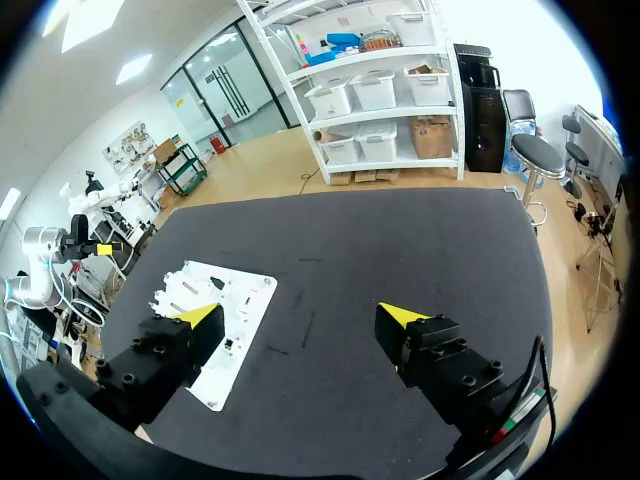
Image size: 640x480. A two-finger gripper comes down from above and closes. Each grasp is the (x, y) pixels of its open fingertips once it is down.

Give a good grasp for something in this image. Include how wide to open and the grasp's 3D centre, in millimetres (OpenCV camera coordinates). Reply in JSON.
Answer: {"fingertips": [[232, 358], [239, 333]], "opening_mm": 44, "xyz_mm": [-114, 177, 286]}

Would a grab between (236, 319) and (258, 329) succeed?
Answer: No

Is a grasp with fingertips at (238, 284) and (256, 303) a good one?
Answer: No

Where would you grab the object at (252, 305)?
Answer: [[253, 327], [261, 287]]

